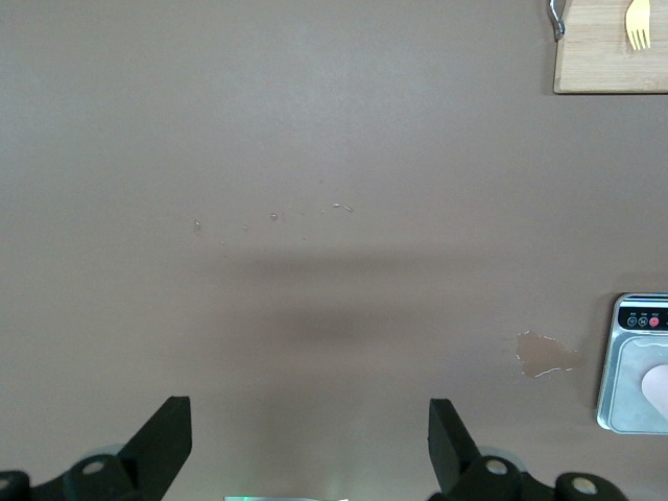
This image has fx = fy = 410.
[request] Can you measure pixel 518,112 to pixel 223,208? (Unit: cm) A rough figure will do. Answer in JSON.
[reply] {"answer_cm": 39}
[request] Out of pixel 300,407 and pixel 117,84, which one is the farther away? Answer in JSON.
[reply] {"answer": "pixel 300,407"}
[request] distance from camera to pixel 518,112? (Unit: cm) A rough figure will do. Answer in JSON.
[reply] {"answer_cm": 50}
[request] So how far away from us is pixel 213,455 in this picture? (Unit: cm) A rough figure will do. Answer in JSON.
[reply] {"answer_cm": 62}
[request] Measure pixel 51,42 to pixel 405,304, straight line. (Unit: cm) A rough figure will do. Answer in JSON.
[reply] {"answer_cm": 55}
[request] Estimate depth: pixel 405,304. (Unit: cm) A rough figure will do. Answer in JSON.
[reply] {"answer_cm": 56}
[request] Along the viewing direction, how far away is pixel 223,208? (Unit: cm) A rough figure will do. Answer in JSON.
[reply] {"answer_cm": 53}
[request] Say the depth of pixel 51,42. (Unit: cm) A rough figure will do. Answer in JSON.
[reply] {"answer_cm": 49}
